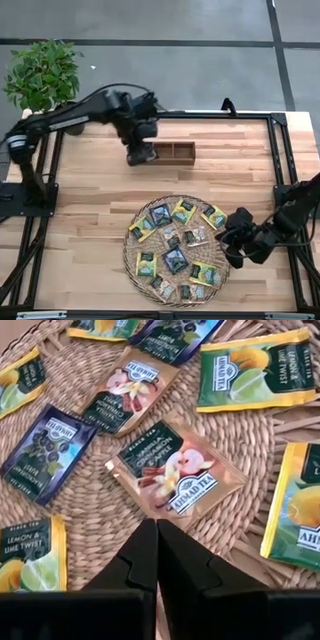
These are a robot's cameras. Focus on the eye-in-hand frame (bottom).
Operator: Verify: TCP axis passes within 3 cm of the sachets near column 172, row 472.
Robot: yep
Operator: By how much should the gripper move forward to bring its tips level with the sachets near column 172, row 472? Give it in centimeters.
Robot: Around 8.4 cm to go.
